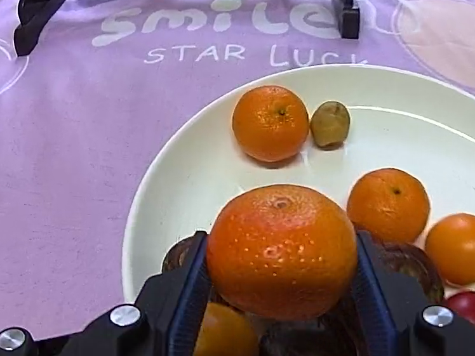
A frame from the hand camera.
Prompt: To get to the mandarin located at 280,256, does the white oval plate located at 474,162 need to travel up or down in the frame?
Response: down

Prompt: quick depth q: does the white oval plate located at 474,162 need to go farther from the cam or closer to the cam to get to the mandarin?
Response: closer

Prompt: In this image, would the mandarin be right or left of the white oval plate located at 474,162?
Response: left

